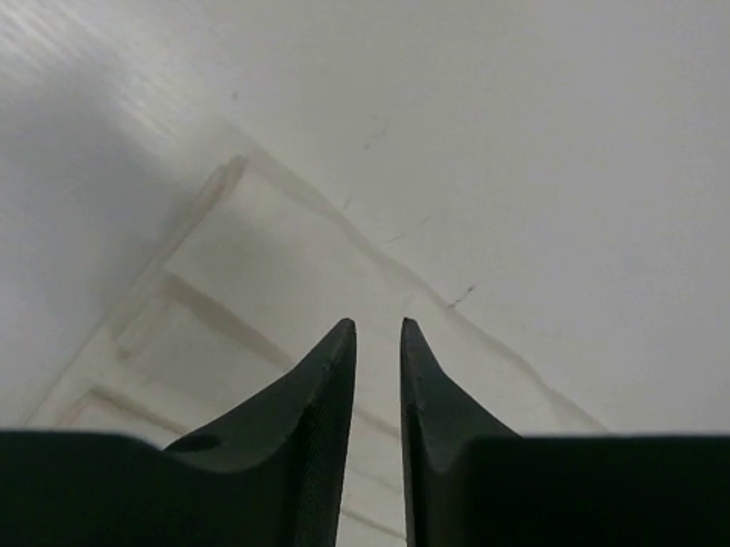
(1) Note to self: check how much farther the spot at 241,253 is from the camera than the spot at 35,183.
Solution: The gap is 1.6 inches.
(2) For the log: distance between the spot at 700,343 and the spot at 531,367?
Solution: Roughly 6.7 inches in a straight line.
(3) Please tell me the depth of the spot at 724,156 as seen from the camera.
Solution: Somewhere near 15.9 inches.
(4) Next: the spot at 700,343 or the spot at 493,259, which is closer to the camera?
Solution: It's the spot at 493,259.
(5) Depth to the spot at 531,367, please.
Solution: Estimated at 14.8 inches.
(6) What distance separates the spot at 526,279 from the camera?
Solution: Maybe 14.0 inches.
